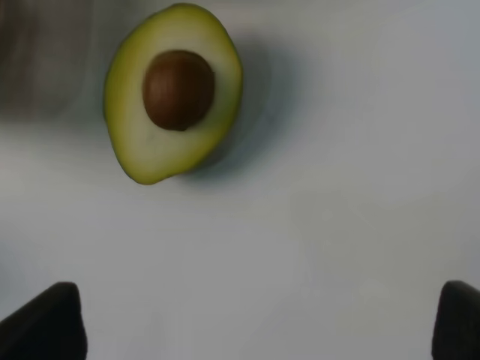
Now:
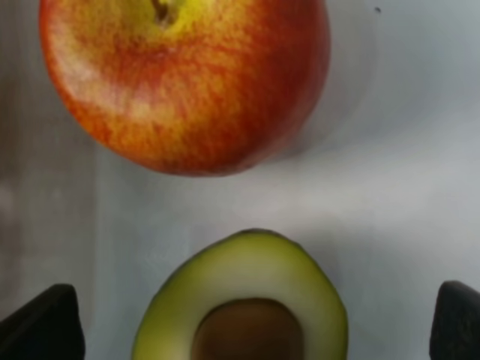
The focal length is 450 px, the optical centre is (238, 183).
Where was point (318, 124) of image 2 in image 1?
out of view
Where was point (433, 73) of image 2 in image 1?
out of view
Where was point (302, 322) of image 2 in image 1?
[214, 70]
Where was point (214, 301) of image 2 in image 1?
[158, 49]
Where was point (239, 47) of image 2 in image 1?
out of view
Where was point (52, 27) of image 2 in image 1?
out of view
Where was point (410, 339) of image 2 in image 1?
[295, 115]
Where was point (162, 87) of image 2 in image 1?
out of view
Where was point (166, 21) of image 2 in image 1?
out of view
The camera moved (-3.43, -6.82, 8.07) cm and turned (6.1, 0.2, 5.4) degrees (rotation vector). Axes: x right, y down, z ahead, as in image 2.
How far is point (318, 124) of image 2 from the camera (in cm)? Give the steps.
In image 1: out of view, so can't triangulate
Estimated depth ~ 16.7 cm
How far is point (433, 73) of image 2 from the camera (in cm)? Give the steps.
In image 1: out of view, so can't triangulate
Estimated depth ~ 16.3 cm
